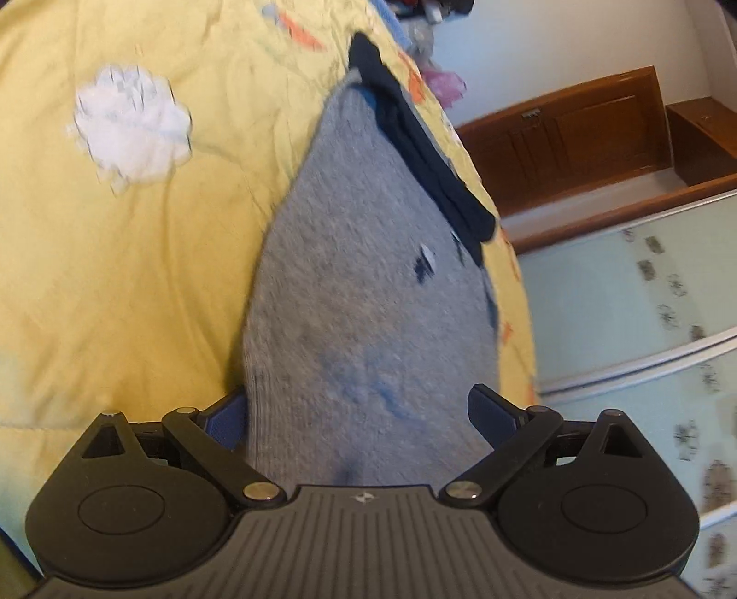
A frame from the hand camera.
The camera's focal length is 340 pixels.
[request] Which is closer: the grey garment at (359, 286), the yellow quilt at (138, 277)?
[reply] From the camera's viewpoint, the closer of the grey garment at (359, 286) and the yellow quilt at (138, 277) is the yellow quilt.
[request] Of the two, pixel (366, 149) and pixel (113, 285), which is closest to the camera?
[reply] Of pixel (366, 149) and pixel (113, 285), the lower depth value goes to pixel (113, 285).
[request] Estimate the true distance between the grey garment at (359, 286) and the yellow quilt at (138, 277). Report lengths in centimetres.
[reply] Straight-line distance, the grey garment at (359, 286) to the yellow quilt at (138, 277): 14.3 cm.
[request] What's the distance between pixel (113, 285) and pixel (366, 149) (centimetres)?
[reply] The actual distance between pixel (113, 285) and pixel (366, 149) is close to 26.1 cm.
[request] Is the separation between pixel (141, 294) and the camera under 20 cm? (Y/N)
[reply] Y.
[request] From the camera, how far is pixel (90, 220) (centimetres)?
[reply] Along the camera's viewing axis, pixel (90, 220) is 9.5 cm out.
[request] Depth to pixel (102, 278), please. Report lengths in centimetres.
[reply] The z-distance from the camera to pixel (102, 278) is 9.6 cm.
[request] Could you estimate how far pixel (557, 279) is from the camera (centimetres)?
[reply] Measured from the camera, pixel (557, 279) is 143.2 cm away.
